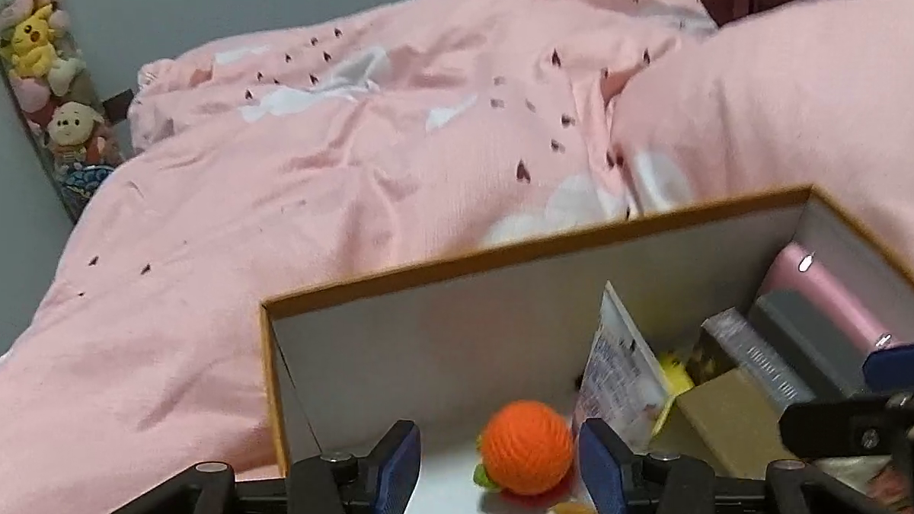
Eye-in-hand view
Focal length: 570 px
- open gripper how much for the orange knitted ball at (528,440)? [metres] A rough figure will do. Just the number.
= 0.04
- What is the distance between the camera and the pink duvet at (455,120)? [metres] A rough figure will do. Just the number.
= 0.38
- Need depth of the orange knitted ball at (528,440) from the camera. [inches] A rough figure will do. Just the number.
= 9
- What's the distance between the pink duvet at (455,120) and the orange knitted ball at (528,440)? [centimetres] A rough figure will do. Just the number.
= 23
